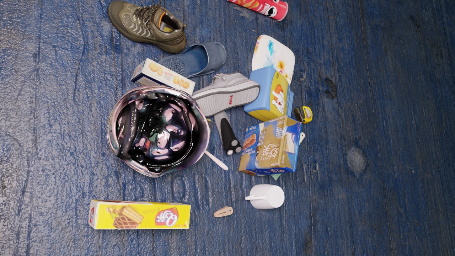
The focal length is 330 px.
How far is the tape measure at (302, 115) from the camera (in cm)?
123.3
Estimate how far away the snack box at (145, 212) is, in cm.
82.2
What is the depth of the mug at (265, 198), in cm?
103.8
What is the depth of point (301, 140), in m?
1.160
